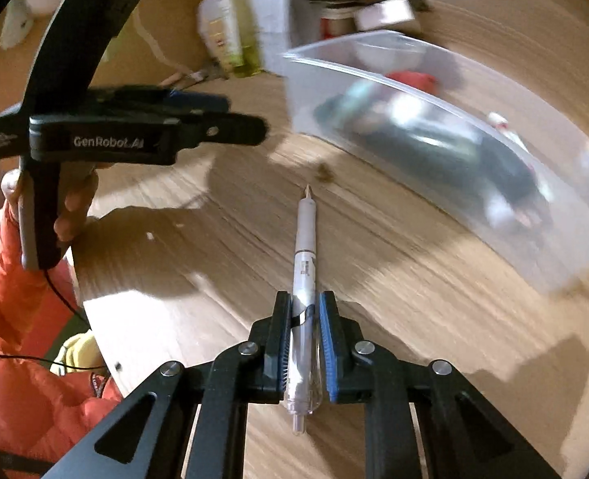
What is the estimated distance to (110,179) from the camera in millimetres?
225

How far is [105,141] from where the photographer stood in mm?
85

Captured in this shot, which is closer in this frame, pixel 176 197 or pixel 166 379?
pixel 166 379

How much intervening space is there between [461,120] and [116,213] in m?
0.271

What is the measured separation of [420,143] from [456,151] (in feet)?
0.080

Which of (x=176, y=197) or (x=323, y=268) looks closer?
(x=323, y=268)

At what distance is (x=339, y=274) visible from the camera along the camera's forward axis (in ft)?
0.450

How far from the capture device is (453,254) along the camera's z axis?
0.439 ft

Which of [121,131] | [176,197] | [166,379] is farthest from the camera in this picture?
[176,197]

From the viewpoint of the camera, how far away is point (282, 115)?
0.239 m

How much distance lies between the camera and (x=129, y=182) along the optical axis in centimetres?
21.3

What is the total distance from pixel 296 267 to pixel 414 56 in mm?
264

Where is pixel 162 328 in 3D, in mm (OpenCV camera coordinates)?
(-80, 54, 130)

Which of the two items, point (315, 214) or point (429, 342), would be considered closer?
point (429, 342)

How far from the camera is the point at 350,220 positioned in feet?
0.513

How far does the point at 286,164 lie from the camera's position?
193mm

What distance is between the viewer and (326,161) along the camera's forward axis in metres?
0.190

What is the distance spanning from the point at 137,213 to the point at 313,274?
161 millimetres

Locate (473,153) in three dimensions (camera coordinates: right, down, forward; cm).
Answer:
(9.6, -4.6, 10.4)

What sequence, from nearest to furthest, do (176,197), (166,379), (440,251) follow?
(166,379) → (440,251) → (176,197)

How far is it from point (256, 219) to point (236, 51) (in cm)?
29.8

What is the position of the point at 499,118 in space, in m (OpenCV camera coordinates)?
(0.187, -0.111, 0.152)

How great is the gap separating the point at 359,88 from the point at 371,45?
0.136 meters
